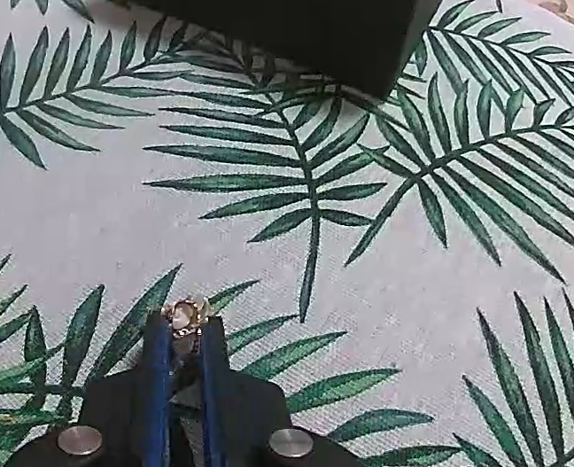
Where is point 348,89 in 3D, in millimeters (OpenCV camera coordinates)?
(24, -54, 201)

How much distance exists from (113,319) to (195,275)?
25 millimetres

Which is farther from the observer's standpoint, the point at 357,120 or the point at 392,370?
the point at 357,120

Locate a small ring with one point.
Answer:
(185, 314)

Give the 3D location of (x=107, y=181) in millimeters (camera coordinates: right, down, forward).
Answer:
(-54, -16, 159)

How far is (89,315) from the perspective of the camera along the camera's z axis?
13.3cm

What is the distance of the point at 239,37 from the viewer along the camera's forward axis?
208 millimetres

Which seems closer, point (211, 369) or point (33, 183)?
point (211, 369)

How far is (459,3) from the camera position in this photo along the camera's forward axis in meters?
0.259

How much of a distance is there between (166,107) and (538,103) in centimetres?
15.7

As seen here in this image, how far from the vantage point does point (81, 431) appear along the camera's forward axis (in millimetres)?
78

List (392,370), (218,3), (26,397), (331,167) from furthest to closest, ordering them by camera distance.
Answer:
(218,3) → (331,167) → (392,370) → (26,397)

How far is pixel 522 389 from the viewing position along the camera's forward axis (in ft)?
0.453

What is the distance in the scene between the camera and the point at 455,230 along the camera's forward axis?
0.167 meters

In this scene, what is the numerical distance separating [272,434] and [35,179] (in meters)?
0.114

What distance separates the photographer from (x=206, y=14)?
206 mm

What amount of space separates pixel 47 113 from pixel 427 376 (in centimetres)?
14.7

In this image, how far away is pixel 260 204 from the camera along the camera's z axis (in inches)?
6.39

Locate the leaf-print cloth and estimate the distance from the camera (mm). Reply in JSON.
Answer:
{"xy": [498, 223], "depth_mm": 171}
